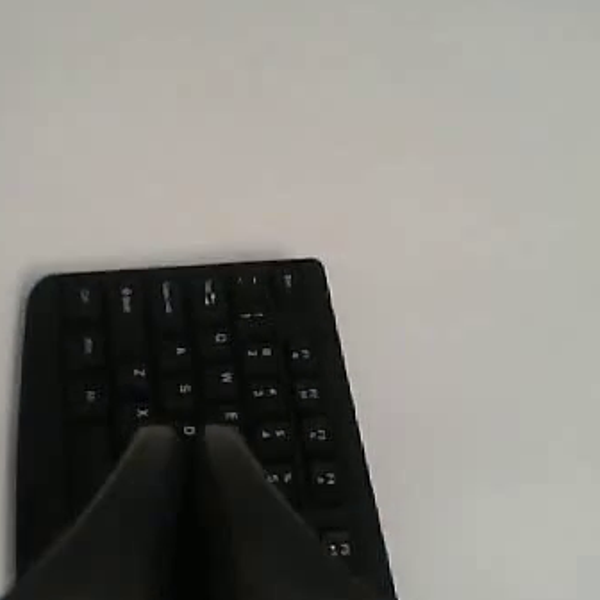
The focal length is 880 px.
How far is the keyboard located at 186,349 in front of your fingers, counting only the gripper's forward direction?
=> ~0.253 meters
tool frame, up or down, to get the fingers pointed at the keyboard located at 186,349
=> down
